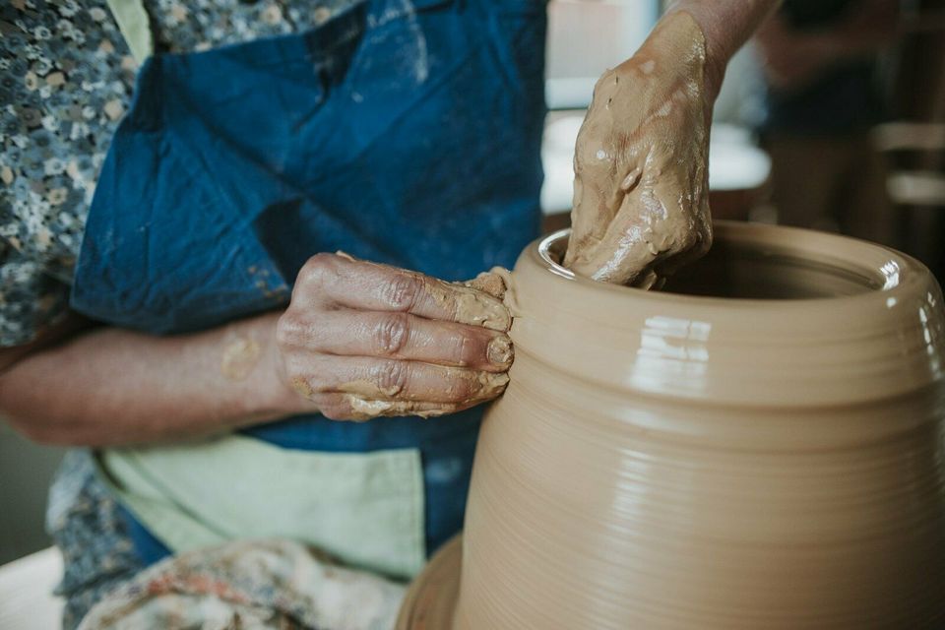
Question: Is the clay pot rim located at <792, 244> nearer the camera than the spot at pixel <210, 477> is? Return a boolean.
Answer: True

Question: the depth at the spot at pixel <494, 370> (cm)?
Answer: 48.5 centimeters.

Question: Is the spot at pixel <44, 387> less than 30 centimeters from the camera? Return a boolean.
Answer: False

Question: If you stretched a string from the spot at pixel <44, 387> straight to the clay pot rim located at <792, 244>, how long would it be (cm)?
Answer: About 45.8 centimeters apart.

